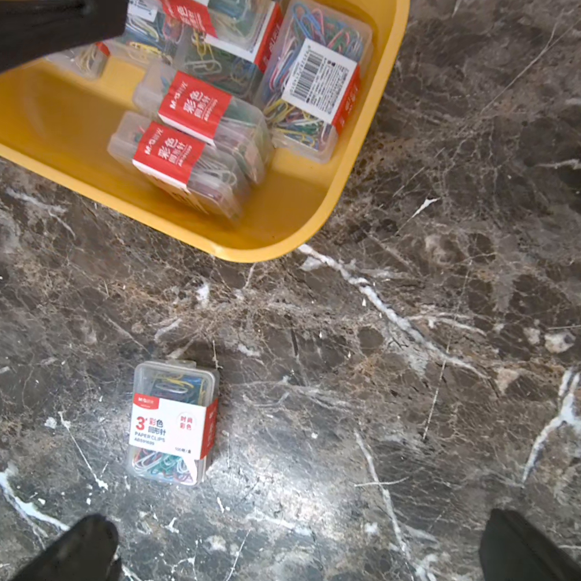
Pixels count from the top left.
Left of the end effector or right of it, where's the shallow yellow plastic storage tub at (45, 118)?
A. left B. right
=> A. left
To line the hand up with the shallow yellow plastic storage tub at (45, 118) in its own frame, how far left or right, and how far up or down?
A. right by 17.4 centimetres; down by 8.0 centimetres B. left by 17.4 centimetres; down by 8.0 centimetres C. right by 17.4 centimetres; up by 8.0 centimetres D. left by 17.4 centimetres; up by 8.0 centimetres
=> D. left by 17.4 centimetres; up by 8.0 centimetres
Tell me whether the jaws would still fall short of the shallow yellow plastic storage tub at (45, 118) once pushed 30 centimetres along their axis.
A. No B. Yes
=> A. No
